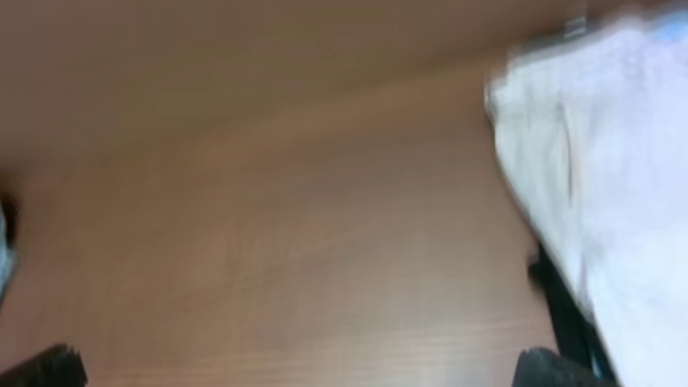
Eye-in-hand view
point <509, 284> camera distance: 0.508 meters
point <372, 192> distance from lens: 0.600 meters
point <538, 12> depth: 0.662 meters
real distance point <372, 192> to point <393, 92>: 0.164 meters
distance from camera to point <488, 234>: 0.540 meters
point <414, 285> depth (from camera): 0.528 meters
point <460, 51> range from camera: 0.685 meters
